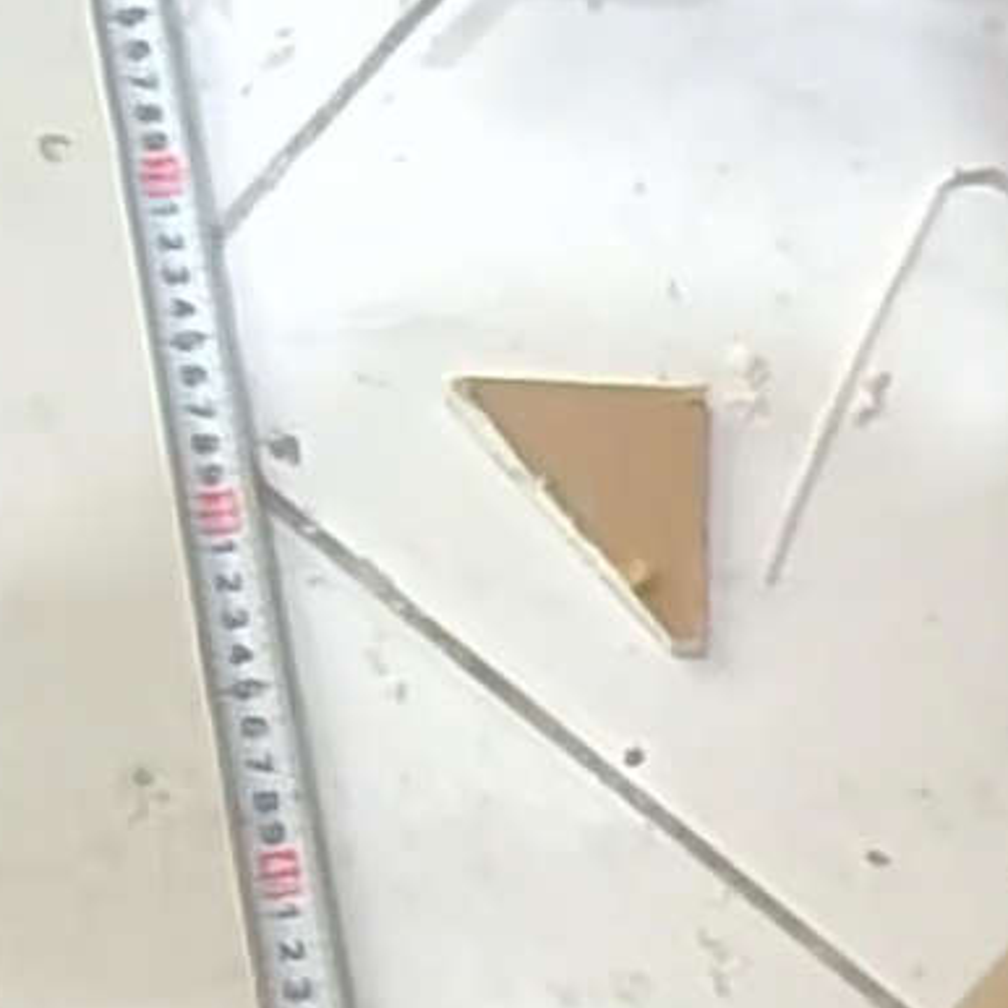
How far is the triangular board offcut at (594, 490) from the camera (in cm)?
55.5
